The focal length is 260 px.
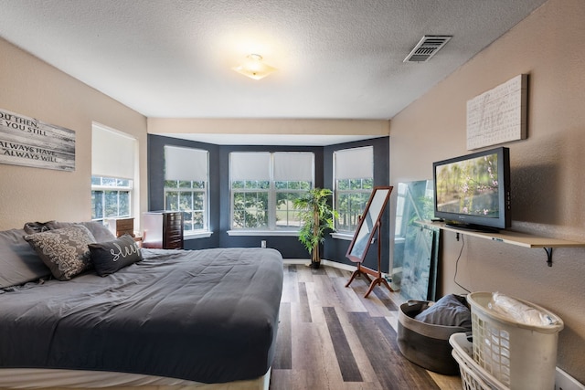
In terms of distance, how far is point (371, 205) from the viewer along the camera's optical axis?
3.96 m

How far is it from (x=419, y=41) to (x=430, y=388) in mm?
2531

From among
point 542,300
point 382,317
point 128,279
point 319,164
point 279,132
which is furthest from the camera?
point 319,164

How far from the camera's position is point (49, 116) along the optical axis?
2.46m

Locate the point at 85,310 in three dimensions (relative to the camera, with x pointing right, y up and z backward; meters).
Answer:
(-1.09, -0.61, -1.35)

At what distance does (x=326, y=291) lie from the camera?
3471 mm

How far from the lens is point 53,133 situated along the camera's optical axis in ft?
8.13

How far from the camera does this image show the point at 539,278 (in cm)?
161

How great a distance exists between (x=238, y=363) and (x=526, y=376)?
1471 millimetres

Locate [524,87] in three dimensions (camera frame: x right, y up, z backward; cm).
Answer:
(156, 73, -173)

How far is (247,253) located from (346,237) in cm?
249

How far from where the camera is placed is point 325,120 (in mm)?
4117

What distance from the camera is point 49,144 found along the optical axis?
2.45m

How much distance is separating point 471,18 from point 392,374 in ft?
8.42

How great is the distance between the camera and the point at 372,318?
2.72 metres

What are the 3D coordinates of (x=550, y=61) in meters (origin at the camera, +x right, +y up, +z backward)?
(1.58, 0.81, -1.57)

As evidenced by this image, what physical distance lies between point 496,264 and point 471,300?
0.58 meters

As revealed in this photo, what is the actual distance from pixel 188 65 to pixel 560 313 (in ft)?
10.8

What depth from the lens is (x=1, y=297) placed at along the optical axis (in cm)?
150

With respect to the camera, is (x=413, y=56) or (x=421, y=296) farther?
(x=421, y=296)

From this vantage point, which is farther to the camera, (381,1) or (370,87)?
(370,87)

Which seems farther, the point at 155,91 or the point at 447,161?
the point at 155,91

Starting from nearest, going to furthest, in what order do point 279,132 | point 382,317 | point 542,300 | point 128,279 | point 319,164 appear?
point 542,300
point 128,279
point 382,317
point 279,132
point 319,164
